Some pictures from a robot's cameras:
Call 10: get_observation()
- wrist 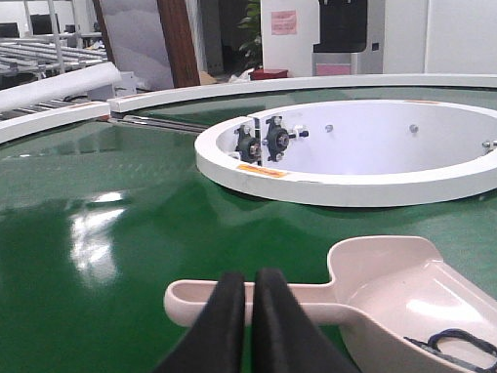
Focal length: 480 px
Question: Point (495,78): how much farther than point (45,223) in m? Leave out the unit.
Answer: 0.833

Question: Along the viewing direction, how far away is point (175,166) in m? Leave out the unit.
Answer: 0.866

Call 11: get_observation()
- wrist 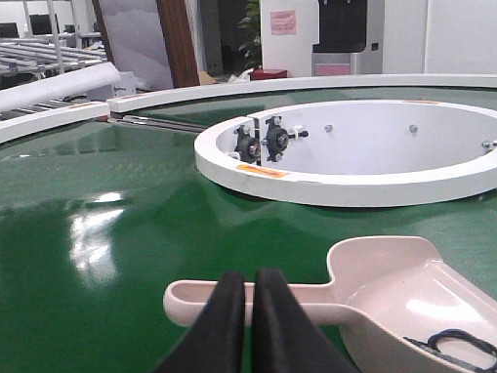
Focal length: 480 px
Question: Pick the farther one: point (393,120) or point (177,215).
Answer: point (393,120)

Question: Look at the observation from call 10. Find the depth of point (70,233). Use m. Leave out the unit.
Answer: 0.614

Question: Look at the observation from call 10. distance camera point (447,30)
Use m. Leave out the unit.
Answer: 3.426

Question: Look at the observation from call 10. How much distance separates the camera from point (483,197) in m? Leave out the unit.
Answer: 0.644

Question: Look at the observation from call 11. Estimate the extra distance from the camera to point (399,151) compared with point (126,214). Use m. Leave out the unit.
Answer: 0.480

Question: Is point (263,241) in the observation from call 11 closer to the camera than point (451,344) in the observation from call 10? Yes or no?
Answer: no

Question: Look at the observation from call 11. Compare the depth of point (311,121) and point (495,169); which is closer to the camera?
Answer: point (495,169)

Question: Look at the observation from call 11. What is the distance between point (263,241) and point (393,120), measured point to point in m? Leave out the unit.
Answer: 0.703

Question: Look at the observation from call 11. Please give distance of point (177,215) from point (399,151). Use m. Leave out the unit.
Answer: 0.681

